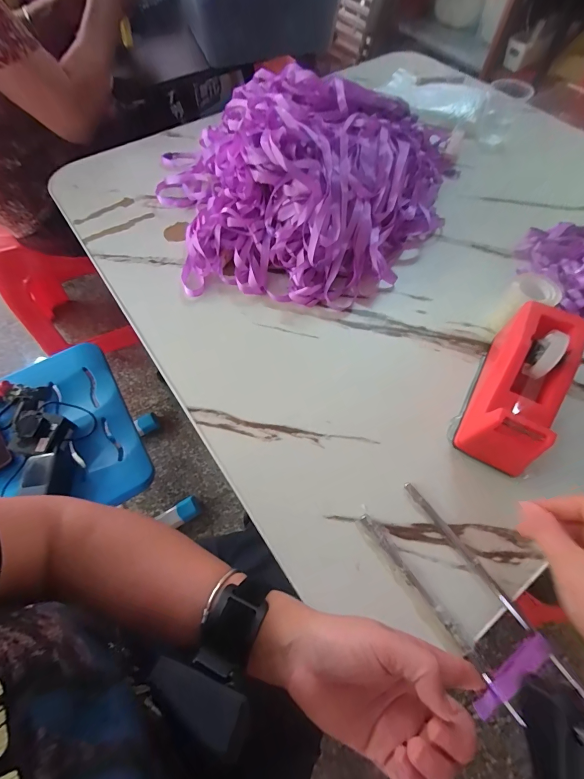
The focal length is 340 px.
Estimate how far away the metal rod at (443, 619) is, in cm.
26.3
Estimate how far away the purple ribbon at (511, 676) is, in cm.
24.2
